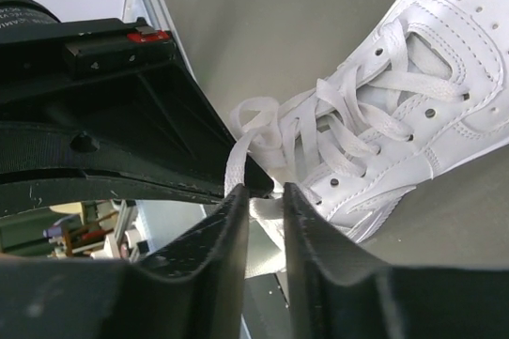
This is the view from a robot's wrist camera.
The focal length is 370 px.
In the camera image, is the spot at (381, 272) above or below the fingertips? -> below
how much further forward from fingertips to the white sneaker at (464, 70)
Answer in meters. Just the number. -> 0.027
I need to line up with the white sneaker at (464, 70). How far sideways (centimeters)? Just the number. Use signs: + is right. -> +7.5
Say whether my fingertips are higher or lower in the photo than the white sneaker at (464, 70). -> lower
